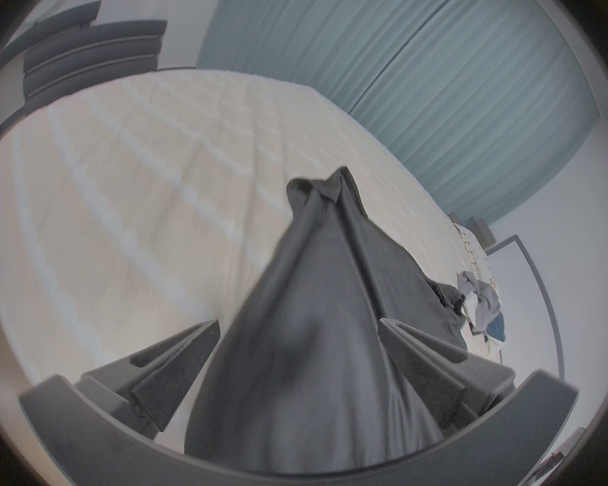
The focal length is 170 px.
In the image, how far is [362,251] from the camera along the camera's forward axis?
0.244 meters

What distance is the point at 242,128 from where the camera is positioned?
0.816 ft

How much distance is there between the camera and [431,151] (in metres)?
1.086

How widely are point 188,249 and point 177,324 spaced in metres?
0.061

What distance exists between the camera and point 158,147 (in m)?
0.150

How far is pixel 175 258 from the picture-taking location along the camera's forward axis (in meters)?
0.120

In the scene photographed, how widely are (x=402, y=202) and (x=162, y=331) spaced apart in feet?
1.964

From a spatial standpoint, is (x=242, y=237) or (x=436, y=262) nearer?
(x=242, y=237)

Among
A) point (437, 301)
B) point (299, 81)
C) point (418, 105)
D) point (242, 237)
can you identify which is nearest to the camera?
point (242, 237)

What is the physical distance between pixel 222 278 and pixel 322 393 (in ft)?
0.442

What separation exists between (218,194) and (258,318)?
5.15 inches

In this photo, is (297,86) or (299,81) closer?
(297,86)

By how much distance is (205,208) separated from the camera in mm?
154

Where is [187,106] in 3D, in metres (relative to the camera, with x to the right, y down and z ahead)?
(-0.197, -0.234, 0.210)

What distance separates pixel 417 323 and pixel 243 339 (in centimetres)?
26.9

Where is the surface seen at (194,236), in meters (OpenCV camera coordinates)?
(-0.096, -0.006, 0.137)

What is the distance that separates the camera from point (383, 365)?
6.76 inches

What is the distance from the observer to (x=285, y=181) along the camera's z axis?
0.235 metres

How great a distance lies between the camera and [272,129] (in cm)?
29.7

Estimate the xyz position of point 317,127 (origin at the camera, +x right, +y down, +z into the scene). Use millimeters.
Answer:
(40, -329, 438)

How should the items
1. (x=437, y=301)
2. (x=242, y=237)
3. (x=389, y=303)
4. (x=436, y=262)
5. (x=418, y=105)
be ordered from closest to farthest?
1. (x=242, y=237)
2. (x=389, y=303)
3. (x=437, y=301)
4. (x=436, y=262)
5. (x=418, y=105)

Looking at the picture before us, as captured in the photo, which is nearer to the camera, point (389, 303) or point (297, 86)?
point (389, 303)

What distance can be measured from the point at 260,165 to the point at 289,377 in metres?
0.244
